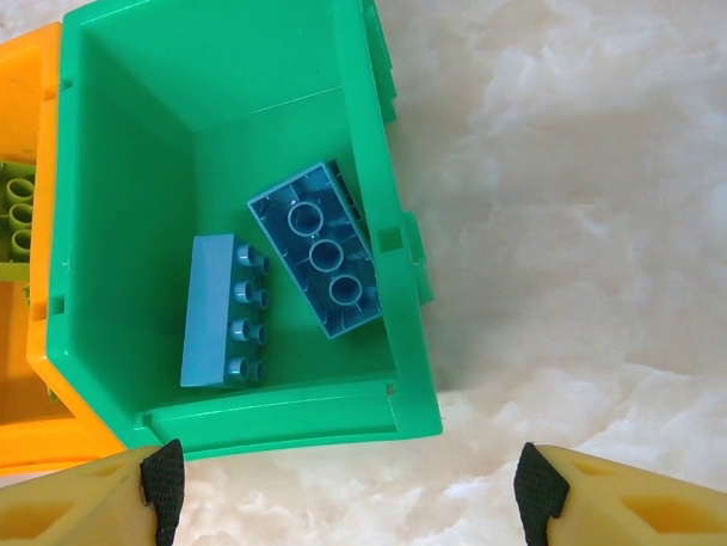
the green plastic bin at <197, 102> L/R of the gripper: left
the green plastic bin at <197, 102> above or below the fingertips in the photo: above
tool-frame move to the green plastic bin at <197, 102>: left: 7.3 centimeters, then up: 5.6 centimeters, then forward: 18.1 centimeters
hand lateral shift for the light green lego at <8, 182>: left: 18.0 centimeters
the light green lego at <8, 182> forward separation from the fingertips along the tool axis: 18.1 centimeters
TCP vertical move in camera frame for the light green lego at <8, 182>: up
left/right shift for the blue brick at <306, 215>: left: 1.5 centimeters
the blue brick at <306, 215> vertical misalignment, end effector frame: up: 2.2 centimeters
